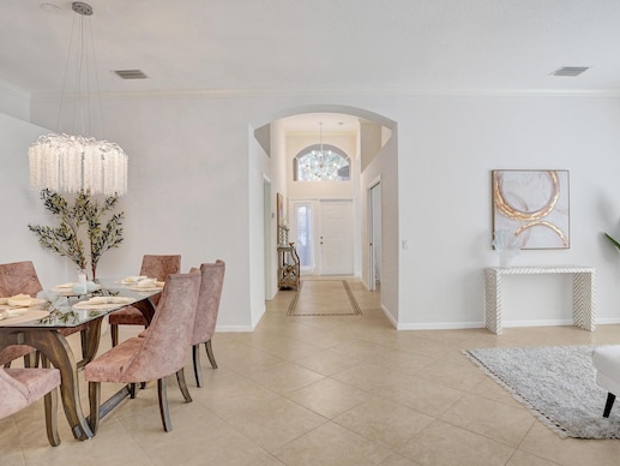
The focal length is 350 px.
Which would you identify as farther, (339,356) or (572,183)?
(572,183)

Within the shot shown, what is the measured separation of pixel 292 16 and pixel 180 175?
2433 mm

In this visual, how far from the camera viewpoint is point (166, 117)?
4467 millimetres

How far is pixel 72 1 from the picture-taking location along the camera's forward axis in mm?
2660

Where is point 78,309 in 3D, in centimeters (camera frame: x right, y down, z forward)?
(-153, 50, 238)

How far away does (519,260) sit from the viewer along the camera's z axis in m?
4.33

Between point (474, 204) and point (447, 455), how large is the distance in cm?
316

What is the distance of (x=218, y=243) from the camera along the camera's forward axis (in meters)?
4.45

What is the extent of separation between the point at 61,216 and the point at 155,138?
4.82 feet

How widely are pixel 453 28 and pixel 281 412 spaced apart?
3382 millimetres

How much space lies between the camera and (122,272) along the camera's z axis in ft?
14.8

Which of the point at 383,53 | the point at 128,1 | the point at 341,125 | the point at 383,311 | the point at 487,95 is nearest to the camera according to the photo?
the point at 128,1

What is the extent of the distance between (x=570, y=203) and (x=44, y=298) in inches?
221

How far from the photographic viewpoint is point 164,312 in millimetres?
2182

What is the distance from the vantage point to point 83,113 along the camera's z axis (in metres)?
4.51

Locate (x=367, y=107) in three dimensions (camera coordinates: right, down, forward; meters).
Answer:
(0.72, -1.56, 4.32)

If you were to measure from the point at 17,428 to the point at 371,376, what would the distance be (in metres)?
2.53

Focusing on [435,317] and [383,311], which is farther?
[383,311]

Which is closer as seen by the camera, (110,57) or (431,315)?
(110,57)

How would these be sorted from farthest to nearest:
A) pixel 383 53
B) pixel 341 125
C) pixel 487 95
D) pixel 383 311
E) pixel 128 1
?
pixel 341 125 → pixel 383 311 → pixel 487 95 → pixel 383 53 → pixel 128 1

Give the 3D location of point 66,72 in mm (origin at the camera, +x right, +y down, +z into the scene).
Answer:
(-2627, -1733, 3891)

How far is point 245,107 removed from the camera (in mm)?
4410

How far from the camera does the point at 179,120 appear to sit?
14.6 feet
